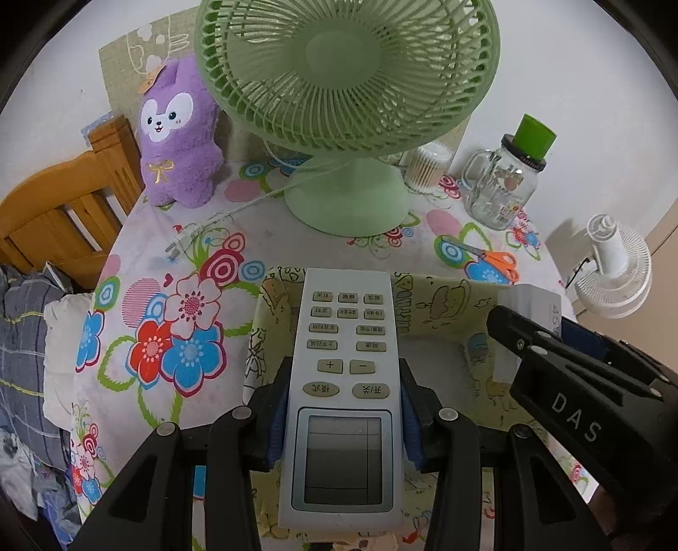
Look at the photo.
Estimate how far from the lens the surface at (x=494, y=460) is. 6.0 centimetres
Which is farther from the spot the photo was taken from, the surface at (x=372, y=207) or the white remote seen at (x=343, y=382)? the surface at (x=372, y=207)
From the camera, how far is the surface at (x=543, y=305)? 11.7 centimetres
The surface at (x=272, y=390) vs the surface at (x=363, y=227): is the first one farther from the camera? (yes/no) no
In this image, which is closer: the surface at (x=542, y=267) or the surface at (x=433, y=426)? the surface at (x=433, y=426)
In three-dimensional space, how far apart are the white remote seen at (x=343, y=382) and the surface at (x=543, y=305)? 11.9 centimetres
